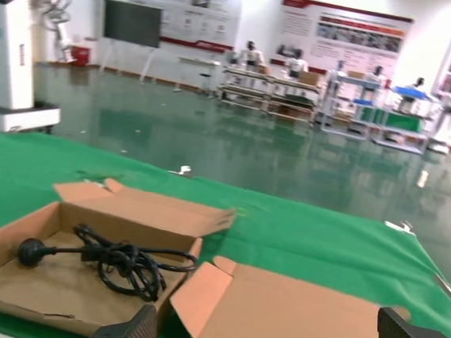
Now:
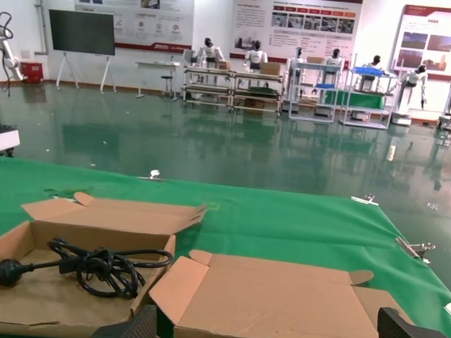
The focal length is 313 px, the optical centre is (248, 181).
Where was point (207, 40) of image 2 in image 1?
[250, 43]
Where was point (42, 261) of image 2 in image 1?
[65, 245]
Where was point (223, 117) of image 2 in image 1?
[255, 121]
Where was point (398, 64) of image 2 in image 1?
[442, 89]
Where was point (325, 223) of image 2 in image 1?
[357, 247]
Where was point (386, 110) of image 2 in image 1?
[423, 135]
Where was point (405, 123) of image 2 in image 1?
[442, 150]
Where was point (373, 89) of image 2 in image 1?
[412, 111]
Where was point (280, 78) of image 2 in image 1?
[318, 89]
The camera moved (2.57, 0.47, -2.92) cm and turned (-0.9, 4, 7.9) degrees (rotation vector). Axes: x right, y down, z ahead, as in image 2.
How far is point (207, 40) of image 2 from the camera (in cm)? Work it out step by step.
Match in image 1: (250, 43)
Lens distortion: small
Without the rotation = (250, 43) rotated by (0.9, -4, -7.9) degrees = (209, 39)
Parallax in x = 209 - 207 = 2 px, too small to triangulate
Depth by eye ~ 550.4 cm
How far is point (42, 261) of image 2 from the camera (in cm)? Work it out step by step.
Match in image 1: (65, 245)
Lens distortion: small
Without the rotation = (65, 245) rotated by (0.9, -4, -7.9) degrees = (46, 270)
Parallax in y = 270 - 261 = 9 px, too small to triangulate
Depth by eye ~ 48.0 cm
